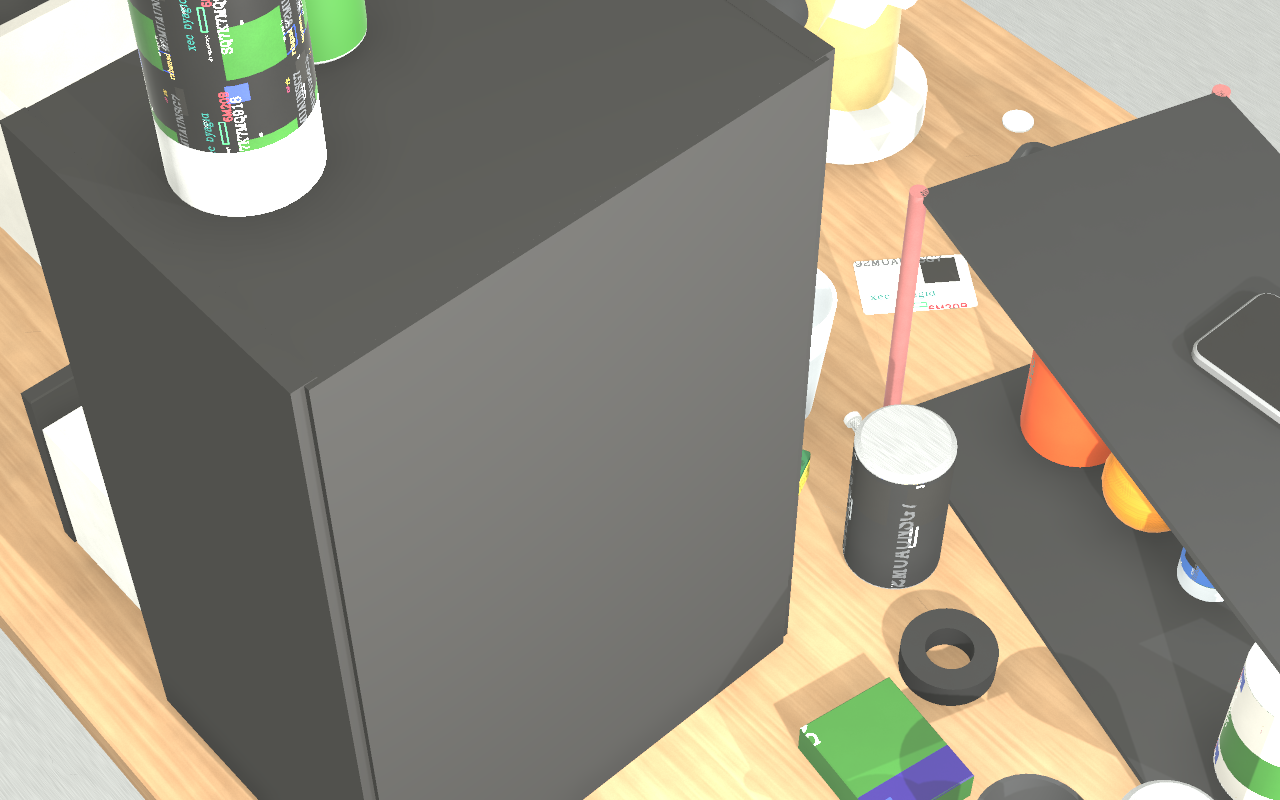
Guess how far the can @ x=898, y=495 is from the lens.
Approximately 1.46 meters
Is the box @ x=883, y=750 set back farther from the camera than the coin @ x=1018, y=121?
No
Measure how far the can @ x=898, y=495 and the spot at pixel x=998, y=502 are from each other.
Approximately 0.15 meters
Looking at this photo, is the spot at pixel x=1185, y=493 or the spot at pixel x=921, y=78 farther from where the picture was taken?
The spot at pixel x=921, y=78
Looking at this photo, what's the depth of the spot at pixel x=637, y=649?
Approximately 1.37 meters
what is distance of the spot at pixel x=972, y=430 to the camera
Approximately 1.63 meters
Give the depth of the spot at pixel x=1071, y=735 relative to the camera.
Approximately 1.47 meters
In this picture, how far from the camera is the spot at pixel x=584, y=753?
Approximately 1.40 meters
